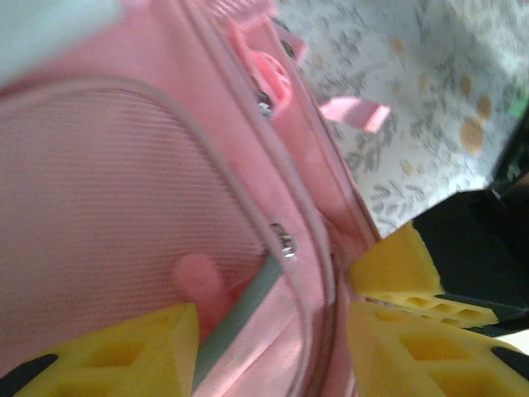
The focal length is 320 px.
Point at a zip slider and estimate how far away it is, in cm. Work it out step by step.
Position in the image: (289, 246)
Edges: (279, 223), (295, 260)
Size in pixels = √((295 - 279)² + (260 - 223)²) = 40 px
Physical size ≈ 1.7 cm
Depth = focal length × physical size / size in pixels = 320 × 1.7 / 40 = 13.6 cm
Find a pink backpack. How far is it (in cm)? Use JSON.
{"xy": [173, 171], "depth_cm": 11.0}
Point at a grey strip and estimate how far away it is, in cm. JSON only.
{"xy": [225, 334], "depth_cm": 10.8}
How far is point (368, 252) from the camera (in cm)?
15.7
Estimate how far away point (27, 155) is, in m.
0.091
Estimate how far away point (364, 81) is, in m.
0.289
